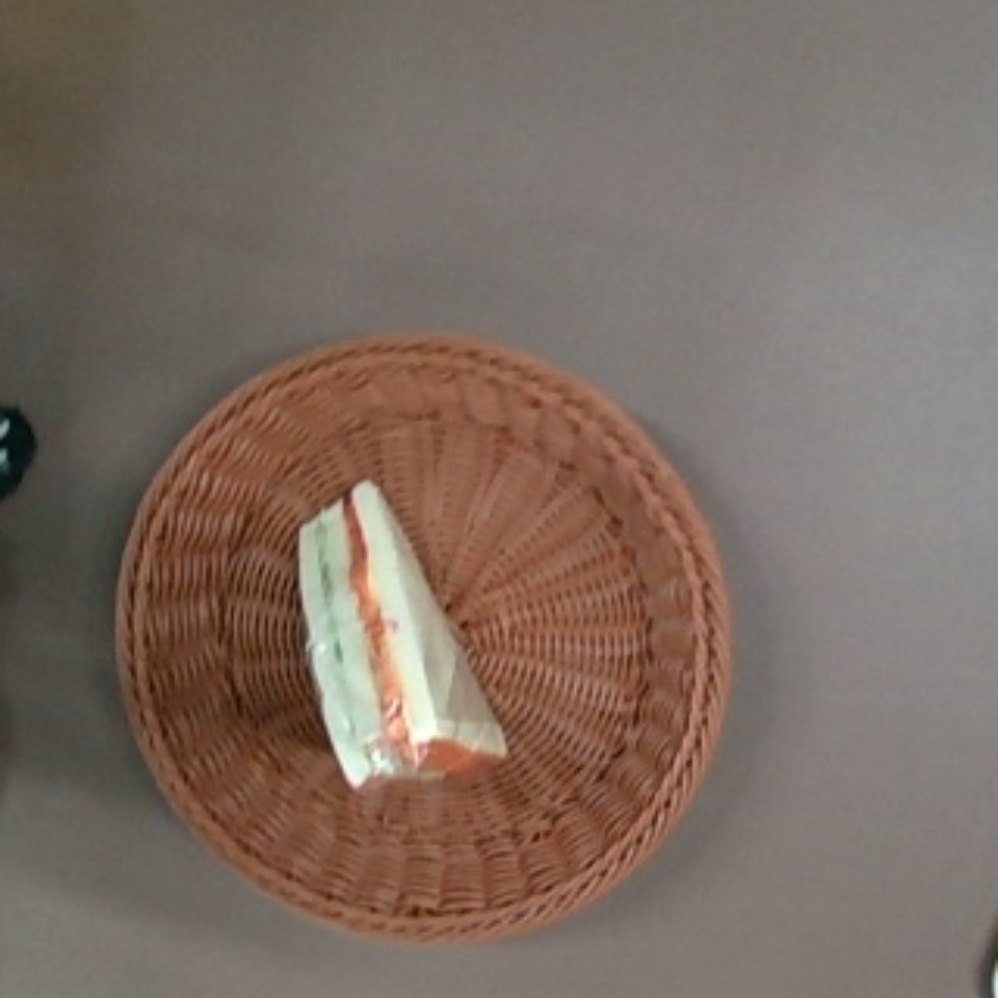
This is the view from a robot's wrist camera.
the round reddish-brown wicker basket at (x=562, y=541)_width (centimetres)	29.0
depth to the round reddish-brown wicker basket at (x=562, y=541) (centimetres)	59.7
